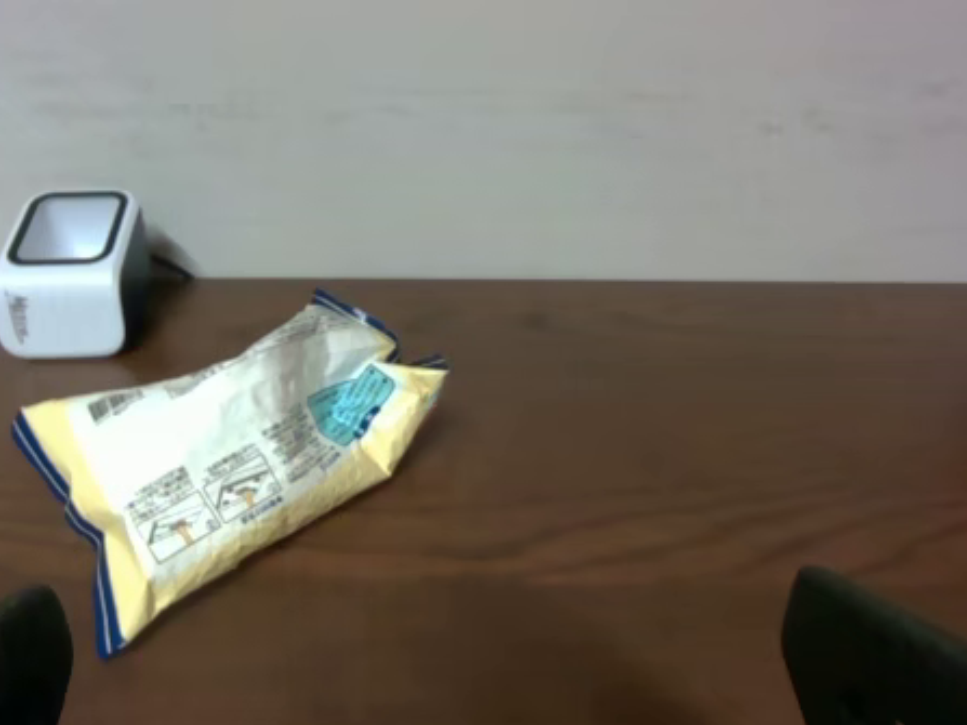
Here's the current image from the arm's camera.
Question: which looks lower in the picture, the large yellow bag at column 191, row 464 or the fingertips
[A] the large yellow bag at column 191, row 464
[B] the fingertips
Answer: B

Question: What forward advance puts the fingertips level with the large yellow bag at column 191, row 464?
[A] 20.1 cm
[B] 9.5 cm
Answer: A

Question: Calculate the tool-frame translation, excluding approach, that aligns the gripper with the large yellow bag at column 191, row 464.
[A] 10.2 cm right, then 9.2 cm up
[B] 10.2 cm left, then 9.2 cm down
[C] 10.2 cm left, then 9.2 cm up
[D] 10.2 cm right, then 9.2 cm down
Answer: B

